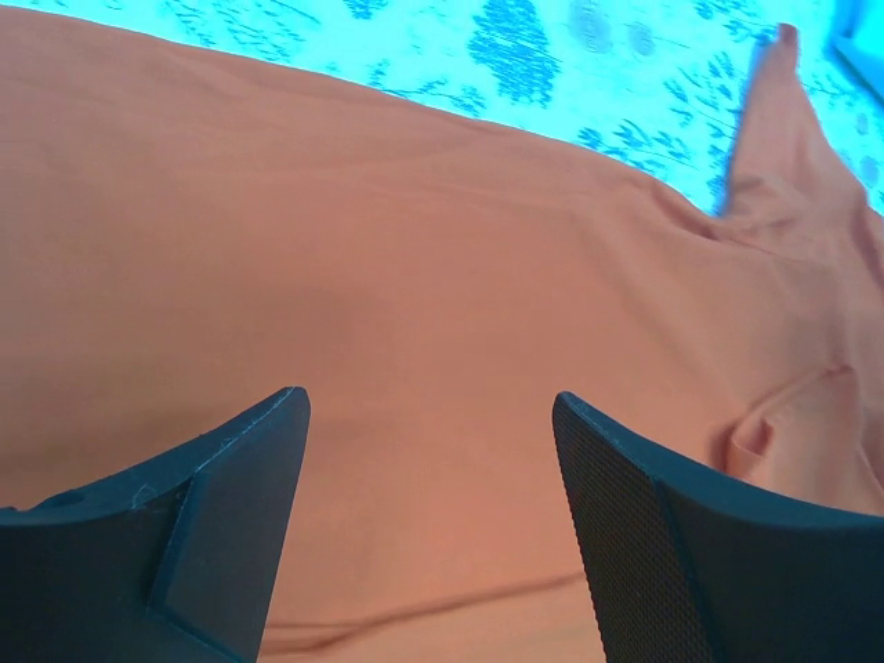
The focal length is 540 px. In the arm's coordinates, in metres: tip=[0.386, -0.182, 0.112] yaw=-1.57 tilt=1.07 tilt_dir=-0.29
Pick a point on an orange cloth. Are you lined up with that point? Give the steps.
Orange cloth: at (231, 228)
Where the gripper would land if lowered vertically: (328, 401)
Gap right in the picture ~ -0.043 m
Gap up in the picture ~ 0.069 m
Picture right, in the arm's axes = (cos(yaw), sin(yaw)) = (cos(-1.57), sin(-1.57)) = (0.001, -1.000)
Picture up, in the arm's axes = (-sin(yaw), cos(yaw)) = (1.000, 0.001)
Move = gap right * picture right + gap up * picture up = -0.043 * (0.001, -1.000) + 0.069 * (1.000, 0.001) = (0.069, 0.043) m
New position = tip + move = (0.386, -0.182) + (0.069, 0.043) = (0.455, -0.139) m
Distance to move = sqrt(0.069**2 + 0.043**2) = 0.081 m
Lined up (within 0.02 m)? 0.081 >= 0.02, so no
